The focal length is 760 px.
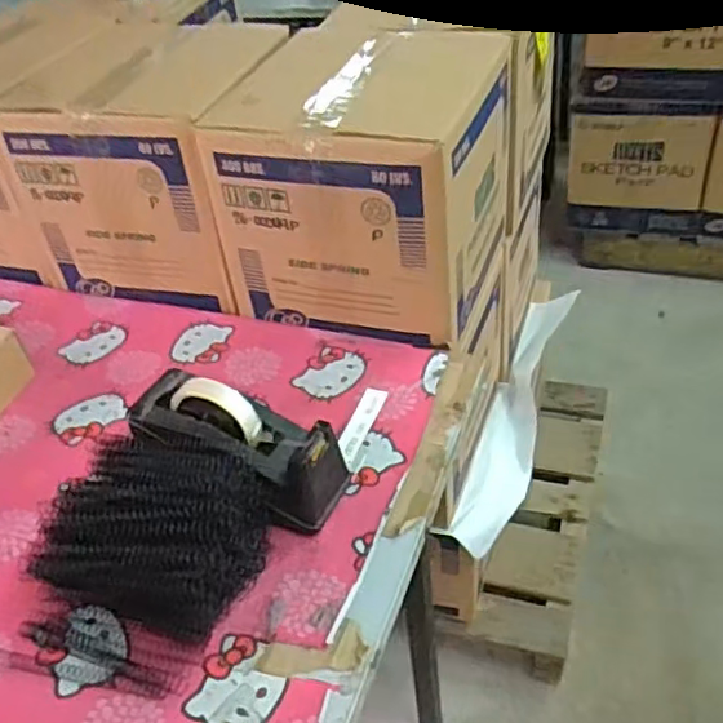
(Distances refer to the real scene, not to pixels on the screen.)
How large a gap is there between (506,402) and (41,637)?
0.807 m

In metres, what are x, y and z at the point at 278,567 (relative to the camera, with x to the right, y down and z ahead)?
(-0.075, 0.186, 0.688)

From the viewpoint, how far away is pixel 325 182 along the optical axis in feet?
2.580

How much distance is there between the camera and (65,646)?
2.139 ft

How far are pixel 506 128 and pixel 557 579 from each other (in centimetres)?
78.1

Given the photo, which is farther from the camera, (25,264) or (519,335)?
(519,335)

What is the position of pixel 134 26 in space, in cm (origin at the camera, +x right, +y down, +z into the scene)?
(-32.4, -47.9, 109.2)

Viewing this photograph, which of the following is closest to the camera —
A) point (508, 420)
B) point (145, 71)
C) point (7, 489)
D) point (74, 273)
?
point (7, 489)

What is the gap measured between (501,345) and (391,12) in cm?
51.2

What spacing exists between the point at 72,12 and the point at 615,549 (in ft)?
4.318

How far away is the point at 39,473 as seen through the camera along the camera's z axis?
0.813 meters

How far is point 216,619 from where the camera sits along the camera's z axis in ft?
2.111

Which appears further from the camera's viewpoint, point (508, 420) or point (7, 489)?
point (508, 420)

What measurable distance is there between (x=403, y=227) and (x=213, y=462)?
0.313 meters

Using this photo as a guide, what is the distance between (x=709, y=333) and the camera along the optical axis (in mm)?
1970

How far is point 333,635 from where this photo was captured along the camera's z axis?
631 millimetres

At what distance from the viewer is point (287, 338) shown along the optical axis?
36.65 inches

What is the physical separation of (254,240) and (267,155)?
0.119 m

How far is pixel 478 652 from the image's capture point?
1.372m

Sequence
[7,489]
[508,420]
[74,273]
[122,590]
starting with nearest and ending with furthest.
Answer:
[122,590]
[7,489]
[74,273]
[508,420]

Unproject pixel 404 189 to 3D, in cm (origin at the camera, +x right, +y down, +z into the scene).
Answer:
(4.4, -17.3, 76.8)

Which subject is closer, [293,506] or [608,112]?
[293,506]

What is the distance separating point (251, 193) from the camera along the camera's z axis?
2.742 ft
